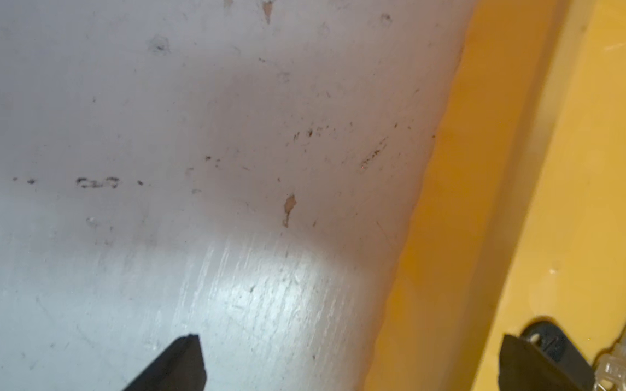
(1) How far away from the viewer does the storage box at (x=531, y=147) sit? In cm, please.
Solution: Maybe 7 cm.
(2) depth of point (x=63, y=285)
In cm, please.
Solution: I'd estimate 13 cm.
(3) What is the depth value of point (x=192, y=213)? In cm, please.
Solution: Depth: 13 cm.
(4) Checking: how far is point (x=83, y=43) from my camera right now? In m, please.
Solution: 0.11 m or so.
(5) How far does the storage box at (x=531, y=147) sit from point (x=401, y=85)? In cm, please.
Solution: Around 6 cm.
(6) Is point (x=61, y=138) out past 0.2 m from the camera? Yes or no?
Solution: no
